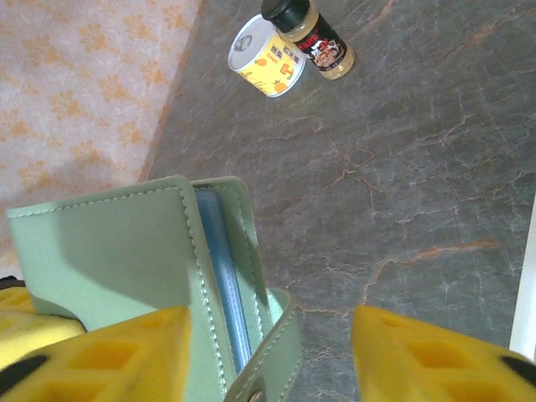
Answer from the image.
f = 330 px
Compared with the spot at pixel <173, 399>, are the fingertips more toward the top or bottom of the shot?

Top

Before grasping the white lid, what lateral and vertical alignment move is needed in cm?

Left: 2.3 centimetres and up: 7.4 centimetres

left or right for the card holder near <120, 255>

Left

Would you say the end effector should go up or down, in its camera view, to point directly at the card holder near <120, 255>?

Up

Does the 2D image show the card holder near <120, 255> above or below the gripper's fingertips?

Above

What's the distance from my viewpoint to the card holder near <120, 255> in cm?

10.1 centimetres

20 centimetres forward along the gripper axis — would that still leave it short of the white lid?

Yes

